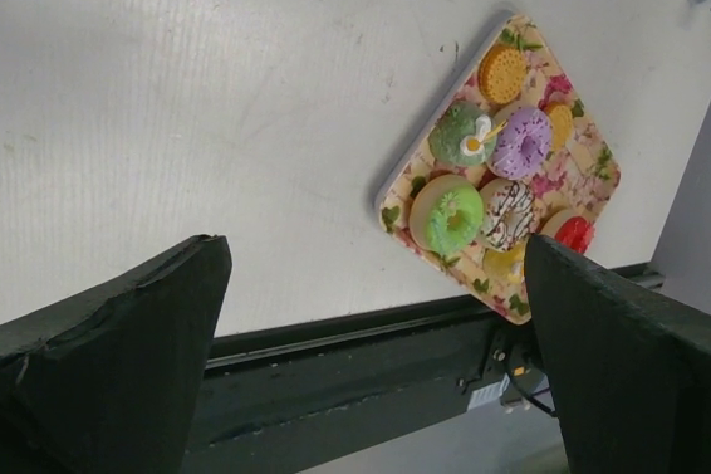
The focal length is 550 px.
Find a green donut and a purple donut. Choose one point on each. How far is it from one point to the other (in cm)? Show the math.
Green donut: pixel (457, 125), depth: about 43.5 cm
Purple donut: pixel (524, 140), depth: about 47.3 cm
Offset in the image plane: about 6.4 cm
Depth offset = 47.3 - 43.5 = 3.8 cm
Straight-line distance = sqrt(offset in the image plane^2 + depth offset^2) = sqrt(6.4^2 + 3.8^2) = 7.4 cm
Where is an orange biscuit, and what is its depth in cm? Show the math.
Location: (501, 72)
Edges: (492, 103), (510, 47)
Apparent size = sqrt((510 - 492)^2 + (103 - 47)^2) = 59 px
Physical size: about 4.8 cm
Depth = focal length * physical size / apparent size = 550 * 4.8 / 59 = 44.7 cm
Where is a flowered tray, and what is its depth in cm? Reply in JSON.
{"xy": [575, 181], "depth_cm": 60.1}
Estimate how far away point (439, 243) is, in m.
0.455
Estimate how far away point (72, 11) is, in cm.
27.9
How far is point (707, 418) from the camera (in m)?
0.065
